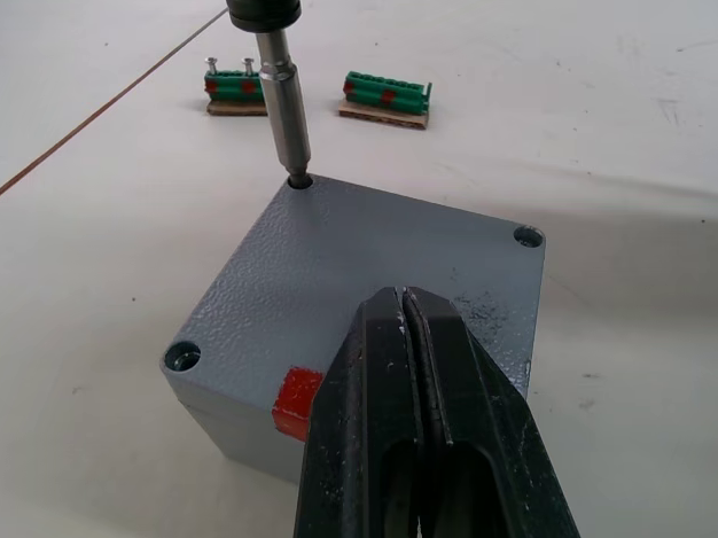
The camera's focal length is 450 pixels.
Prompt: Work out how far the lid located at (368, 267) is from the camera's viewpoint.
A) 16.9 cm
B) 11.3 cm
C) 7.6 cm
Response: B

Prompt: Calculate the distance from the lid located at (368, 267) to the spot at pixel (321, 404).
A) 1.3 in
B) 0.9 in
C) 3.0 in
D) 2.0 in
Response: D

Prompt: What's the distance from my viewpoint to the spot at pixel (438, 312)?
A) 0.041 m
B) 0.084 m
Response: B

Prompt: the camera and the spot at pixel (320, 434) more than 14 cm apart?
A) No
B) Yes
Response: A

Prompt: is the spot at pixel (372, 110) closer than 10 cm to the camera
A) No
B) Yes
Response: A

